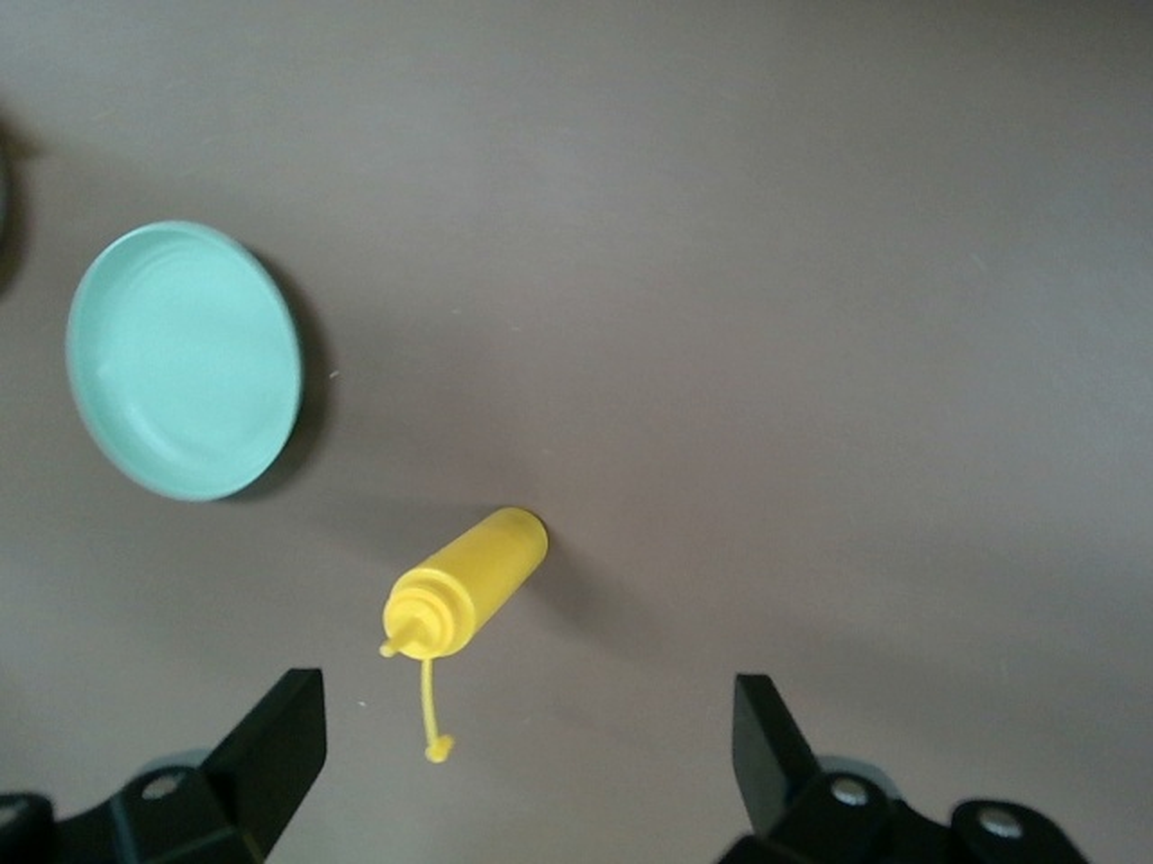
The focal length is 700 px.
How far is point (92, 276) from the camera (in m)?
0.508
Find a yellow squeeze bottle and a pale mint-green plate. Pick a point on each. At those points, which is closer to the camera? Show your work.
Yellow squeeze bottle: pixel (442, 602), depth ≈ 34.4 cm
Pale mint-green plate: pixel (182, 333), depth ≈ 51.9 cm
Compare the depths: 34.4 < 51.9
Answer: yellow squeeze bottle
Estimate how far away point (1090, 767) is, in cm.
41.4
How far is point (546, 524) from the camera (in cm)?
47.7
